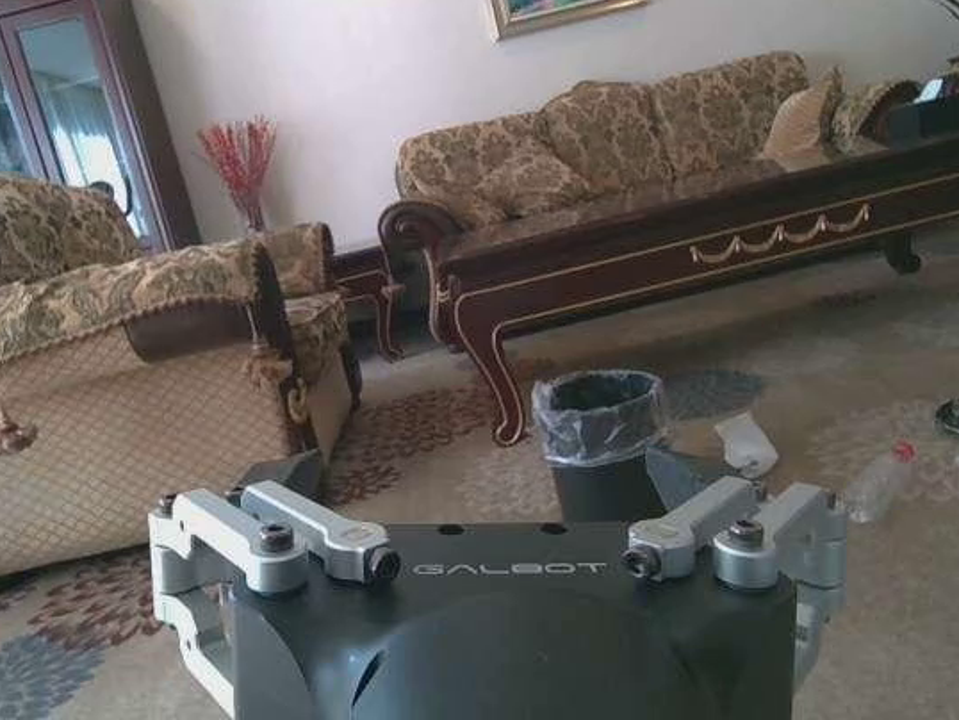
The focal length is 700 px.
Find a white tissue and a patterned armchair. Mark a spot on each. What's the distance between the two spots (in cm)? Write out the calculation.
White tissue: at (751, 451), depth ≈ 135.6 cm
Patterned armchair: at (68, 380), depth ≈ 142.4 cm
Offset across the image ≈ 137.2 cm
Depth offset = 142.4 - 135.6 = 6.8 cm
Total distance = sqrt(offset across the image^2 + depth offset^2) = sqrt(137.2^2 + 6.8^2) = 137.4 cm
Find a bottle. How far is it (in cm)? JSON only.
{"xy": [868, 496], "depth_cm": 107.4}
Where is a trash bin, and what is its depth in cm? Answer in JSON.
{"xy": [599, 417], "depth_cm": 112.2}
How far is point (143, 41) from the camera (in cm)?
353.2
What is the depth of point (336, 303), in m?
2.05
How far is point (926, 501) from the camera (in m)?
1.11
